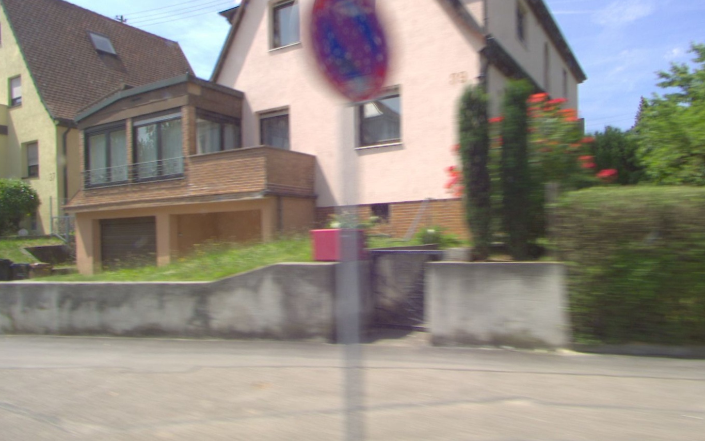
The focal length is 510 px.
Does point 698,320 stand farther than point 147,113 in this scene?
No

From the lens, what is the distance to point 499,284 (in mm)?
5560

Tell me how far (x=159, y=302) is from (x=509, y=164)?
465 cm

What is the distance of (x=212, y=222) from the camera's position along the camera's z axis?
48.8ft

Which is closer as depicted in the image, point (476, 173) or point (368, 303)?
point (476, 173)

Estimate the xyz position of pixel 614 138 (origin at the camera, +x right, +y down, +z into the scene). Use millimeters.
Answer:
(14206, -4253, 26941)

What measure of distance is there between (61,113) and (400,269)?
17250 mm

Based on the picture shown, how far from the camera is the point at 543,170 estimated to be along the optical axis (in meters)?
6.39

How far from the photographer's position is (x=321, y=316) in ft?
19.7

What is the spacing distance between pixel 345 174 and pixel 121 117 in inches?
260

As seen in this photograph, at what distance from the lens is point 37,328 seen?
6962 millimetres

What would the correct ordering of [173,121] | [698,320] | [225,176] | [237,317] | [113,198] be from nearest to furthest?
[698,320], [237,317], [225,176], [173,121], [113,198]

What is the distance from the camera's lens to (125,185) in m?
14.2

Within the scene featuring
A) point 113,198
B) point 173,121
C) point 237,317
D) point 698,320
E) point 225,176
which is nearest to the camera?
point 698,320

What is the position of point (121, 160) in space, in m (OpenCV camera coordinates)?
(-6.53, -1.62, 14.70)

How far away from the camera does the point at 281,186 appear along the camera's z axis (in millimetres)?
11865

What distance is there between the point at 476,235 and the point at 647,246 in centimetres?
180

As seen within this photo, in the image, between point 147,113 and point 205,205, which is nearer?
point 205,205

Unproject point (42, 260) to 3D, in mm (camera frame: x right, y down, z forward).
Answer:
(-8512, 1067, 14285)

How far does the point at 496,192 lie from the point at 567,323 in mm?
1660

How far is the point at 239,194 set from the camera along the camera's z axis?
38.5 feet

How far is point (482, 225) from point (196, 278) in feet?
12.2

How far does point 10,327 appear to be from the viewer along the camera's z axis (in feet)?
23.2
